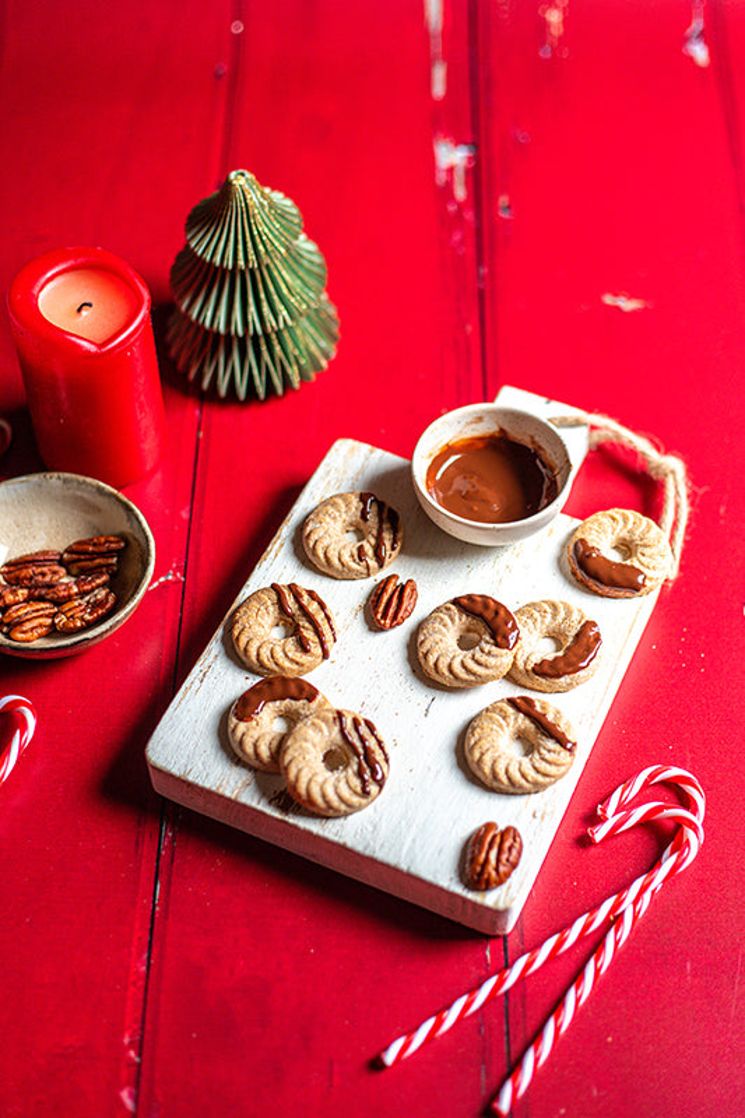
approx. length of the candy cane at pixel 594,916: 16 cm
the red pillar candle estimated length: 10 cm
the candy cane at pixel 594,916 span across: 4 cm
grip width for the shortbread ring cookie at pixel 505,738: 4 cm
the white ceramic bowl at pixel 477,428 grip opening: 7 cm
the white ceramic bowl at pixel 477,428 distance from lens: 76 cm
